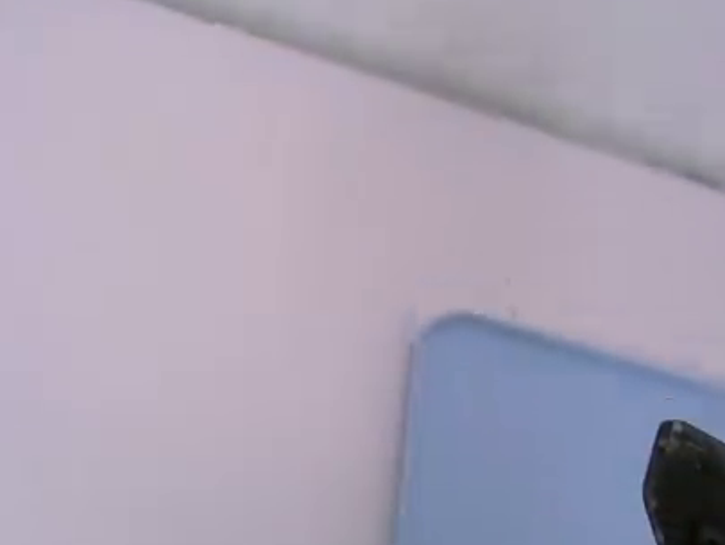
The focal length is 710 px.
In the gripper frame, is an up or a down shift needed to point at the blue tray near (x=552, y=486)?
Down.
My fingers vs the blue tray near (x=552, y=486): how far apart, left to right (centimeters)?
12.9 centimeters right.
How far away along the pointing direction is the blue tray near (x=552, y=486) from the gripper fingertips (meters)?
0.196 meters.
